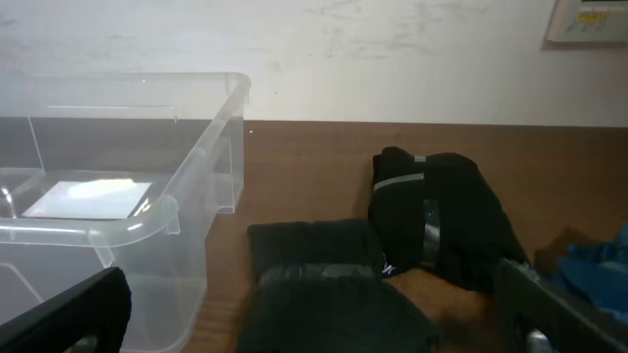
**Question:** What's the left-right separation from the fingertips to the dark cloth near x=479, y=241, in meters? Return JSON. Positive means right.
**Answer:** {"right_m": 0.151}

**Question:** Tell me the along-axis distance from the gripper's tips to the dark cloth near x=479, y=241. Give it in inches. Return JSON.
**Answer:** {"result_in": 6.5}

